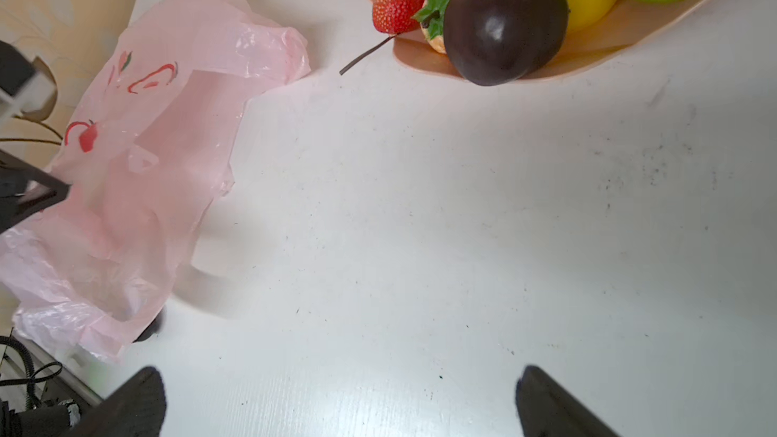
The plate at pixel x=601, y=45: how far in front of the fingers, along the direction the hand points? ~0.153 m.
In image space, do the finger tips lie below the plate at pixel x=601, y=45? Yes.
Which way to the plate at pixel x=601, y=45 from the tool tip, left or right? Right.
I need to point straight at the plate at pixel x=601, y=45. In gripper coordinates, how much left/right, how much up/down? 0.153 m to the right, then 0.062 m up.
